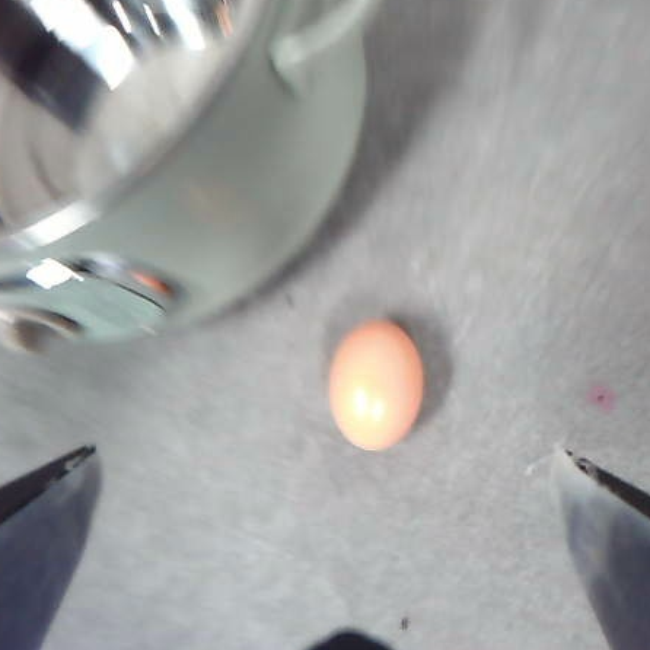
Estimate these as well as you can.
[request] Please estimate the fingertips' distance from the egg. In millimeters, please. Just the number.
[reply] 155
